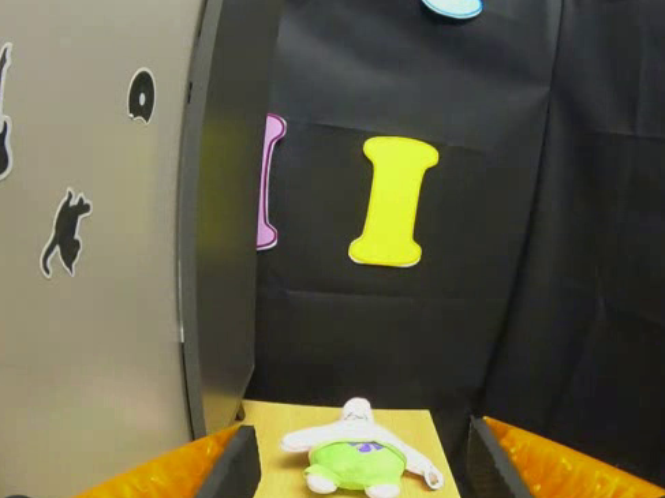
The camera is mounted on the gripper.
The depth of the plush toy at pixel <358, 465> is 0.53 m.
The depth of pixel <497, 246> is 0.79 m.
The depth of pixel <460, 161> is 0.75 m.
